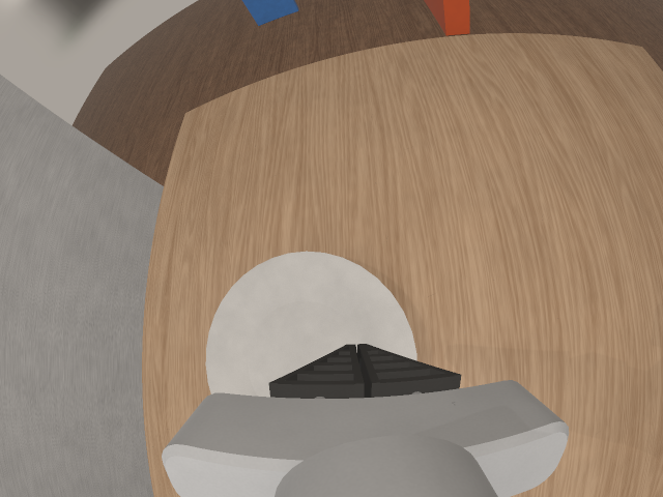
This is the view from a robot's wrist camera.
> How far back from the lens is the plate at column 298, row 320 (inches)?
10.6 inches
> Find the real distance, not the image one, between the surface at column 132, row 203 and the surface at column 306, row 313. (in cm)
59.8 centimeters
